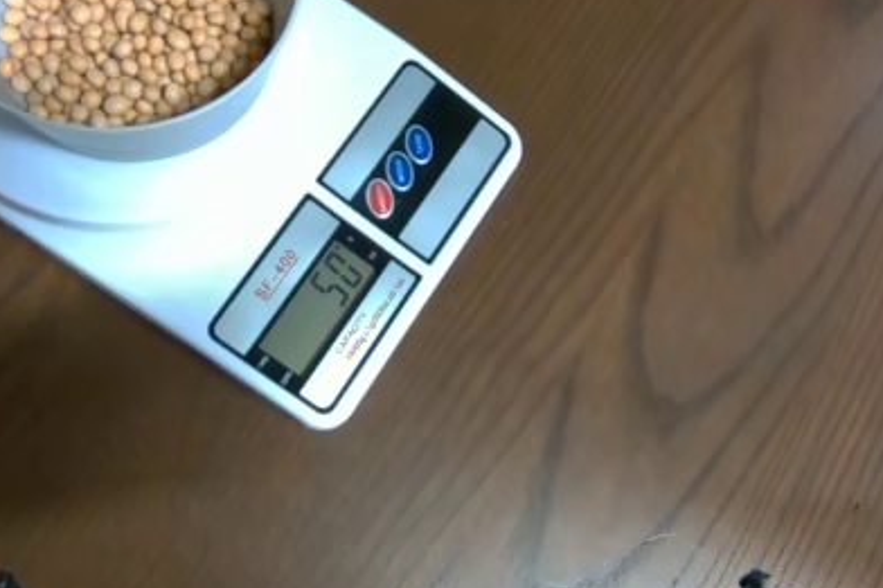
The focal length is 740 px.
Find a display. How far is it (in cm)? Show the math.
Location: (329, 291)
Edge pixels: (279, 362), (355, 256)
Size in pixels = sqrt((355 - 279)**2 + (362 - 256)**2) = 130 px
Physical size ~ 5.1 cm
Distance from the camera = focal length * physical size / size in pixels = 740 * 5.1 / 130 = 29.0 cm
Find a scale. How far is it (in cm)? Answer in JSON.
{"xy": [275, 239], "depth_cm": 27.7}
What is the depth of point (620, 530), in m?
0.30
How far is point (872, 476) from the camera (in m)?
0.32
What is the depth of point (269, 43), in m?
0.26
